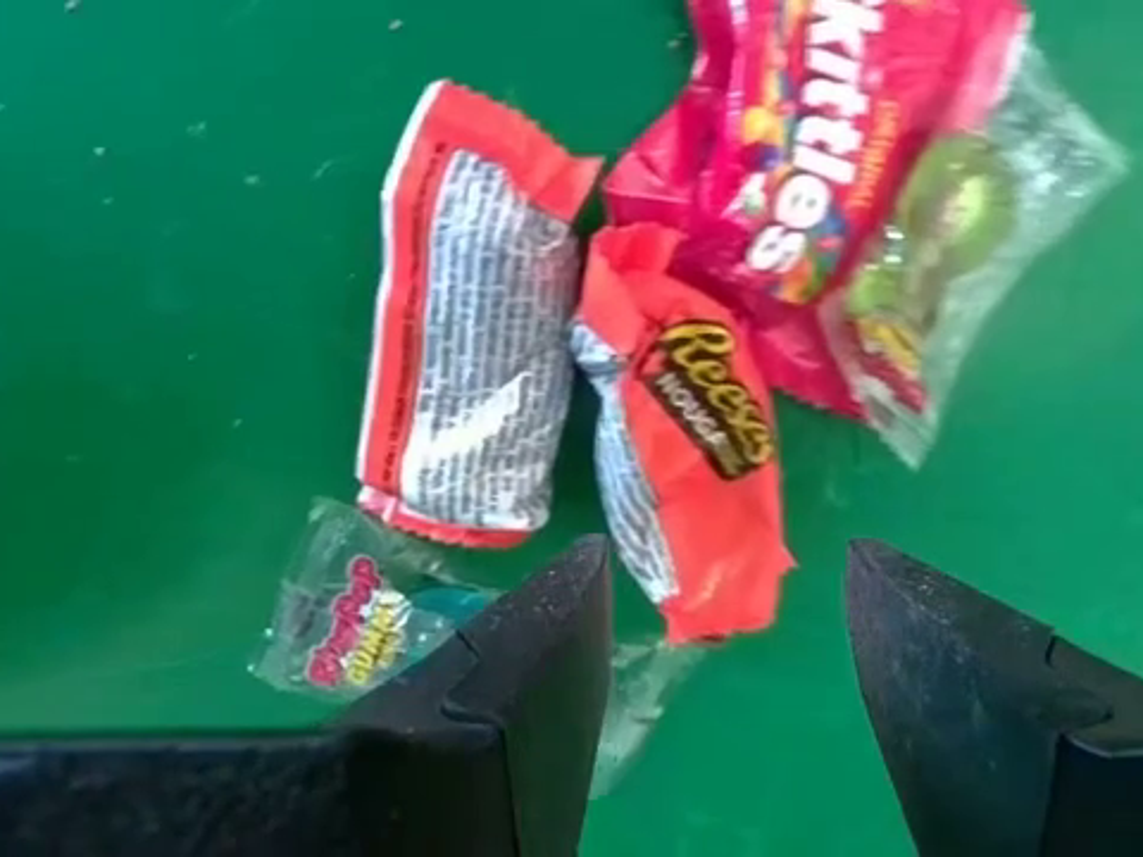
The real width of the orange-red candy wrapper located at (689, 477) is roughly 3.1 centimeters.
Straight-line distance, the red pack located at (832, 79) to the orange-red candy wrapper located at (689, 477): 7.3 centimeters.
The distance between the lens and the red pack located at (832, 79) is 13.2 centimeters.
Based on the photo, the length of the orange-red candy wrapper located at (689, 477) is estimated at 7.4 centimeters.
